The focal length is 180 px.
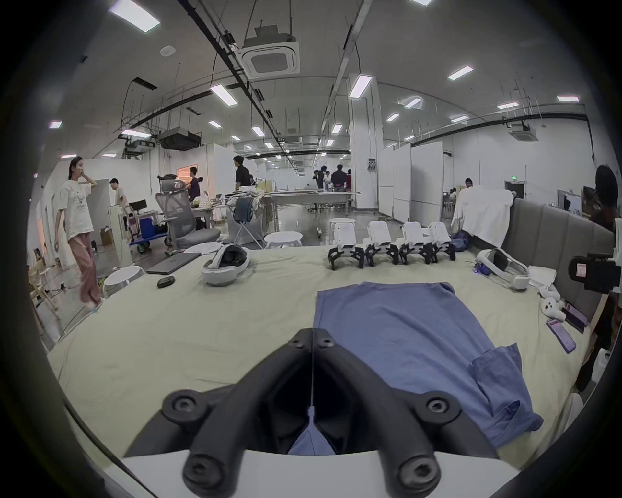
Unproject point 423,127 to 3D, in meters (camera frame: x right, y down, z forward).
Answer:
(4.961, -5.407, 5.976)

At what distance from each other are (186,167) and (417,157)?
7759 mm

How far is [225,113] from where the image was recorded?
5.376 meters

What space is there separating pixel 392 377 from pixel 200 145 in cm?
822.2

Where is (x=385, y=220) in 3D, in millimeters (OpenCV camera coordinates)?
(1861, -727, 4337)

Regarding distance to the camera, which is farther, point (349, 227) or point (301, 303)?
point (349, 227)

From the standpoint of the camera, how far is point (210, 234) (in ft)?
6.059

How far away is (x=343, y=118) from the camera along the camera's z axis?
5879 millimetres

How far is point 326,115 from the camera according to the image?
6.075m

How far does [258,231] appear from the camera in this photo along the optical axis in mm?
2666

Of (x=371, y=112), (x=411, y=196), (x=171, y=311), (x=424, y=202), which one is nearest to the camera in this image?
(x=171, y=311)

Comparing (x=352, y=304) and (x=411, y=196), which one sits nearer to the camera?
(x=352, y=304)

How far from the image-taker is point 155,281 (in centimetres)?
67.1

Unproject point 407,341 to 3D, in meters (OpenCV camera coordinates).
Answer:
(0.215, 0.208, 0.342)

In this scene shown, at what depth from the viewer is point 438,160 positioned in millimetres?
2595

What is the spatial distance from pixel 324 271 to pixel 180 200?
2181 mm

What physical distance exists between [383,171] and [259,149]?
18.043 ft

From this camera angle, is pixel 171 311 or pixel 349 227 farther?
pixel 349 227

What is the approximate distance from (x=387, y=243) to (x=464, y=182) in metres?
8.058

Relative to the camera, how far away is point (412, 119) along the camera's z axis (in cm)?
573.8

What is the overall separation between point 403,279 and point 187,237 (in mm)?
2007

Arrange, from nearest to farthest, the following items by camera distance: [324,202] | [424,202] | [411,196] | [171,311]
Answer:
[171,311] → [324,202] → [424,202] → [411,196]

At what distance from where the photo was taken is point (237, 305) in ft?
1.716
